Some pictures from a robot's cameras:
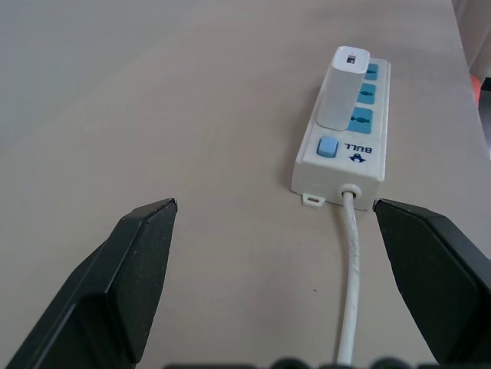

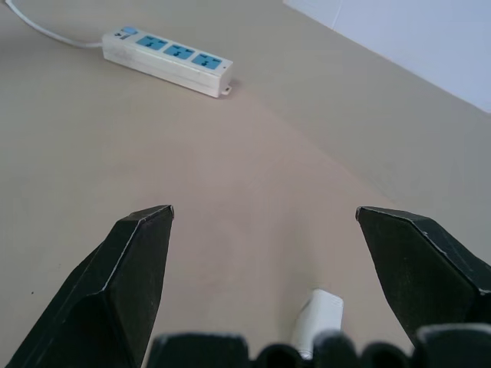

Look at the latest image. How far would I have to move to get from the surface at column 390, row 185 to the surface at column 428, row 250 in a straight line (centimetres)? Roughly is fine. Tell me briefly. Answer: Approximately 32 centimeters.
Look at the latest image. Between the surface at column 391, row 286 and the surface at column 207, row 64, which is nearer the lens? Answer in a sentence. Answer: The surface at column 391, row 286 sits closer.
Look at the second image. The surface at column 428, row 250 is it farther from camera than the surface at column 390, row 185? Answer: no
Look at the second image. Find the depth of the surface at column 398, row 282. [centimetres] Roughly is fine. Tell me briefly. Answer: Roughly 8 centimeters.
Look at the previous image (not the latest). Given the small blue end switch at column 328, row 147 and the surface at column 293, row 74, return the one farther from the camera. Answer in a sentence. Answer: The farther one is the surface at column 293, row 74.
